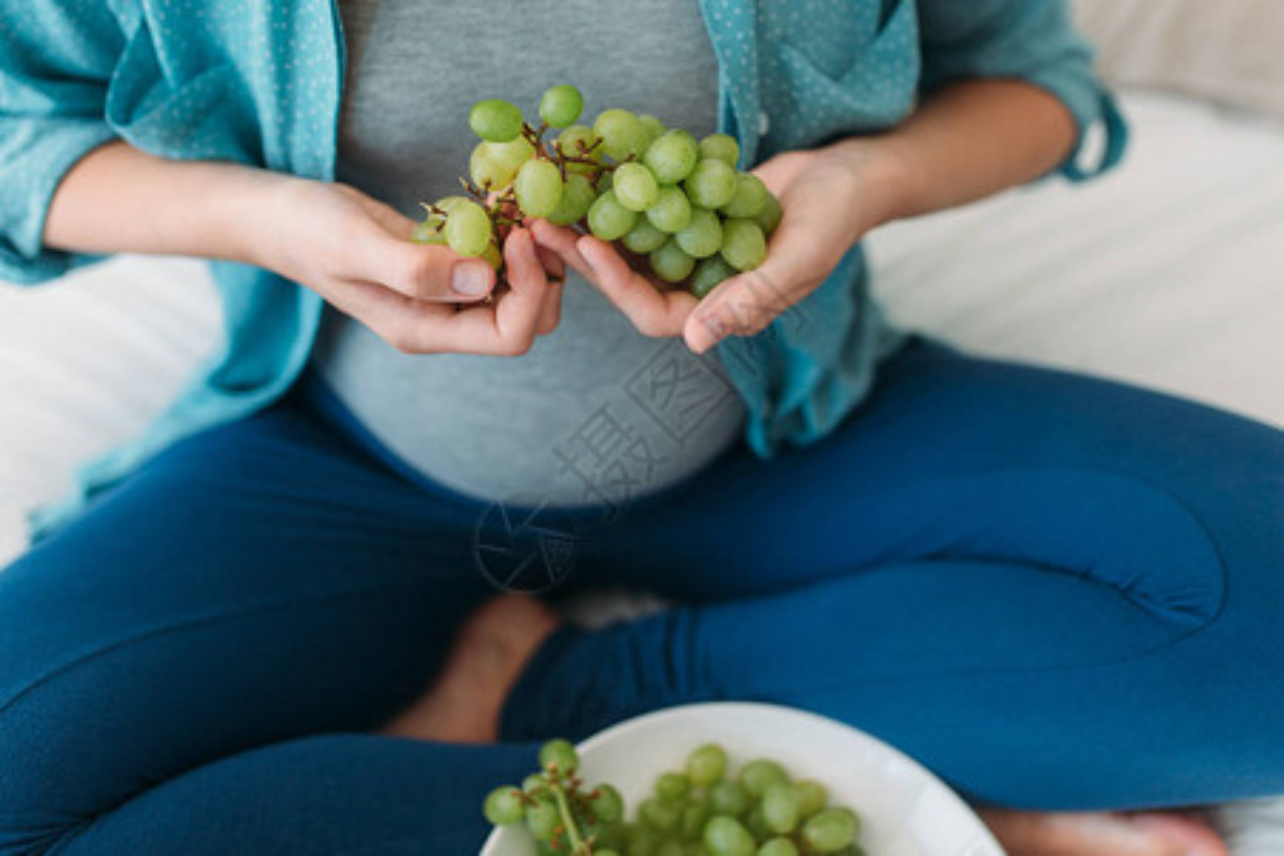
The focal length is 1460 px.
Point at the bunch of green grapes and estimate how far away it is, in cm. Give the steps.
Pixel: (609, 189)
Endpoints: (469, 166), (780, 218)
Span in the image = sqrt((780 - 469)^2 + (218 - 166)^2) = 315 px
Real span ≈ 16.0 cm
Distance = focal length * real span / span in the image = 1460 * 16.0 / 315 = 74.2 cm
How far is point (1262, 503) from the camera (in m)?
0.94
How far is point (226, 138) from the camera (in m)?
0.92
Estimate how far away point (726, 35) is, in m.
0.83
